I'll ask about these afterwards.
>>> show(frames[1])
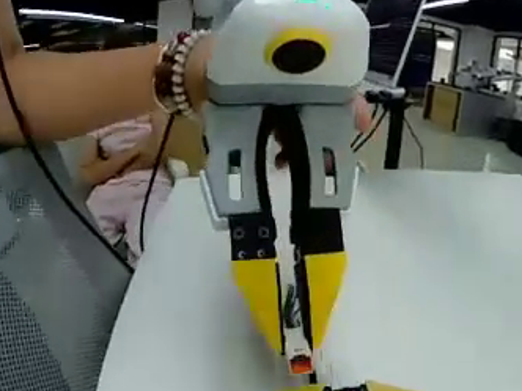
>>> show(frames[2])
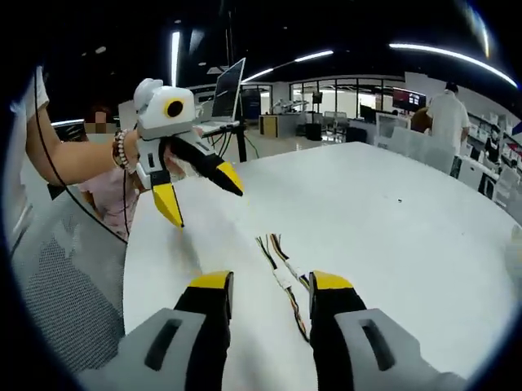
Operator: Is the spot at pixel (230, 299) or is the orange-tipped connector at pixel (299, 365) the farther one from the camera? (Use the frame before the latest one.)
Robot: the spot at pixel (230, 299)
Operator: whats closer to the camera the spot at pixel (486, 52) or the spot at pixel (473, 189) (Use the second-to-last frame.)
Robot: the spot at pixel (473, 189)
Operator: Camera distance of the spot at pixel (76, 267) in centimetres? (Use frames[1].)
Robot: 28.2 centimeters
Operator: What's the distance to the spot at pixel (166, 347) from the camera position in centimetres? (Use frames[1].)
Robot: 23.8 centimeters
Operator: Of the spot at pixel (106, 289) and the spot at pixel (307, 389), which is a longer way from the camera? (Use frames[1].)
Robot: the spot at pixel (106, 289)
